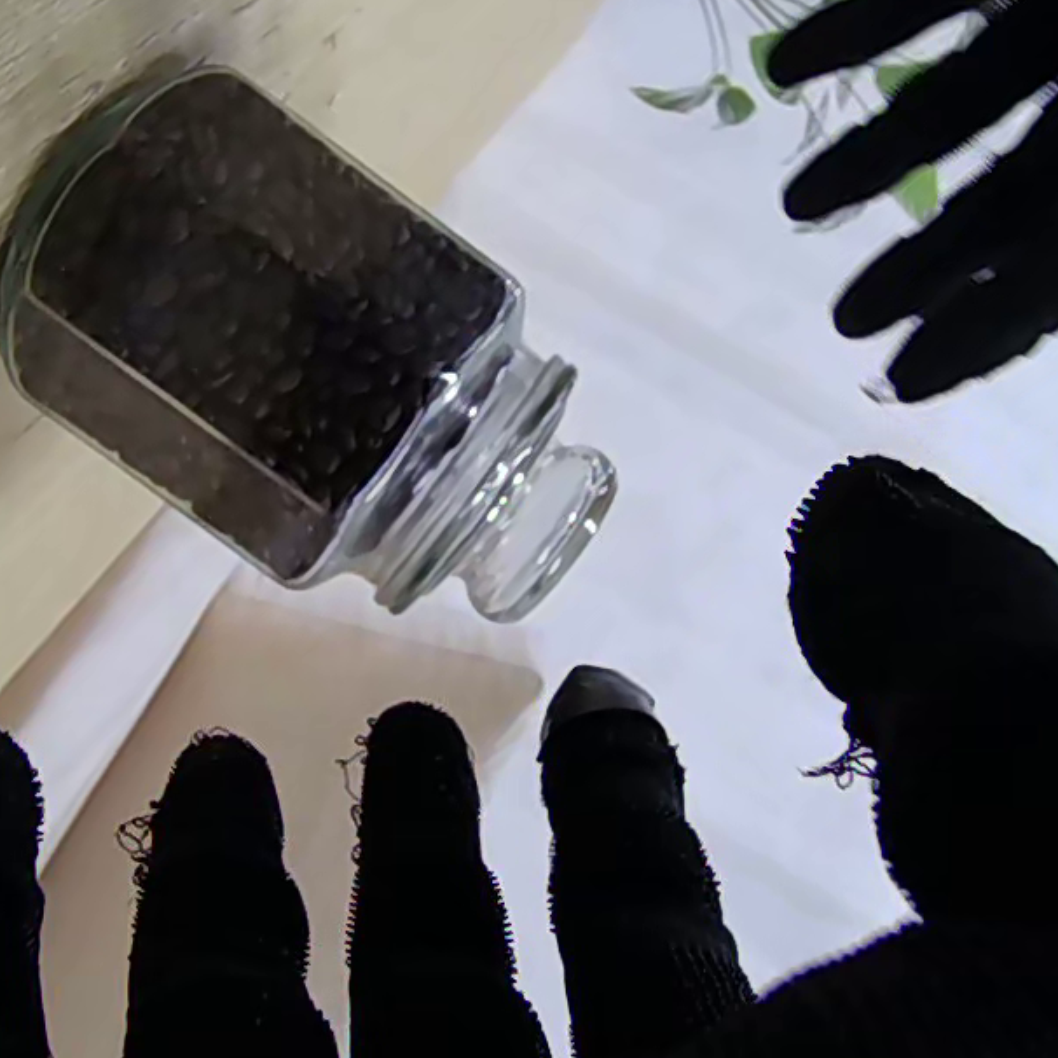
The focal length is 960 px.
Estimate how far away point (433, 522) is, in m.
0.266
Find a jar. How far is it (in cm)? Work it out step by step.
Location: (257, 315)
Endpoints: (36, 166), (576, 561)
Size in pixels = √((576 − 36)² + (561 − 166)²) = 669 px
Physical size ≈ 18.3 cm
Depth = focal length × physical size / size in pixels = 960 × 18.3 / 669 = 26.3 cm
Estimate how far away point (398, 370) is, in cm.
24.6
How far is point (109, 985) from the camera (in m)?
0.516
